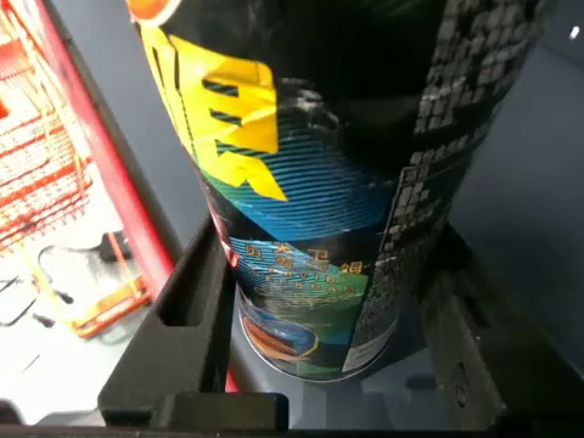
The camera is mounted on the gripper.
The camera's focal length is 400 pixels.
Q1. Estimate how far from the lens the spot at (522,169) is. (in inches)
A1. 9.4 inches

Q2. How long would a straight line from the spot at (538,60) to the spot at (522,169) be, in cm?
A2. 10.0 centimeters

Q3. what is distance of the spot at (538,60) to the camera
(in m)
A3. 0.281 meters

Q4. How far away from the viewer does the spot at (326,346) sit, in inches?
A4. 4.5 inches

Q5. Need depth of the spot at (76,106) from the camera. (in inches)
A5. 12.5 inches

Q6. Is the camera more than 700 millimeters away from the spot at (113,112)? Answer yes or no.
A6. no

